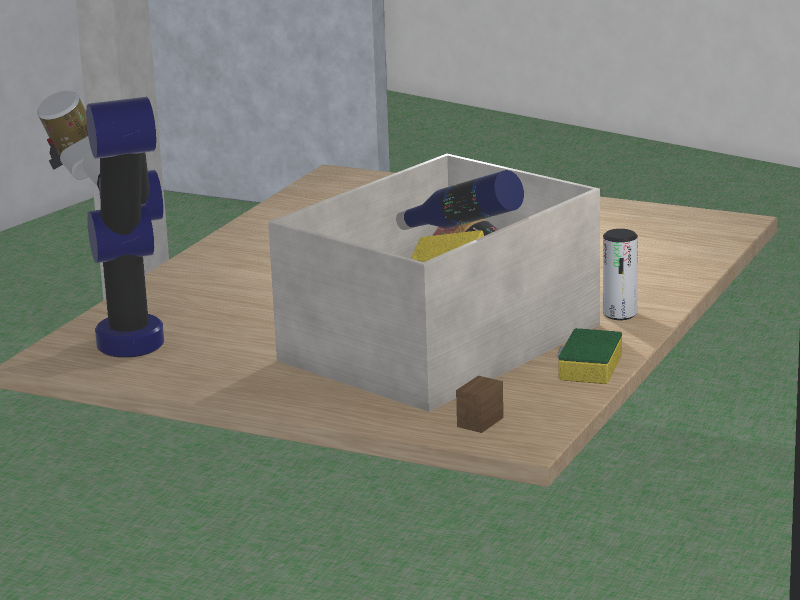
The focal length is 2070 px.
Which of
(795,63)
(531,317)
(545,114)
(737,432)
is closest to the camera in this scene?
(531,317)

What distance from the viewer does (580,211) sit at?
3072 mm

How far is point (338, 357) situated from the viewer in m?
2.996

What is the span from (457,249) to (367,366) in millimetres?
225

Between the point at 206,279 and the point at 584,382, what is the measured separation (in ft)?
2.455

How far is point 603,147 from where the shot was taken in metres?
6.532

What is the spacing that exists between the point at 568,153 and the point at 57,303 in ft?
6.006

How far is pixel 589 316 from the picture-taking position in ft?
10.338

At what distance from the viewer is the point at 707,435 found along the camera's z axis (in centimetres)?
455.3

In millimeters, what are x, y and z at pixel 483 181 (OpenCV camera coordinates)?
(121, -172, 3014)

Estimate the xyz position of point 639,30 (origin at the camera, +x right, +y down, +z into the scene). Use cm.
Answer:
(74.9, -84.3, 649.0)

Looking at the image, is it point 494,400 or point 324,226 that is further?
point 324,226

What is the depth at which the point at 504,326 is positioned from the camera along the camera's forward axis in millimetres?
2993

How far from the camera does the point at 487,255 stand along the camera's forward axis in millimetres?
2925

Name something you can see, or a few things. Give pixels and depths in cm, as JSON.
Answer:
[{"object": "bottle", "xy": [466, 202], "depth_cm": 303.3}, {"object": "block", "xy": [479, 404], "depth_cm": 281.7}]

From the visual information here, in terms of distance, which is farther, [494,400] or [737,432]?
[737,432]

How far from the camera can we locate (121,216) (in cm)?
303.6

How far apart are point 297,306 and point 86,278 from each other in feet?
8.767
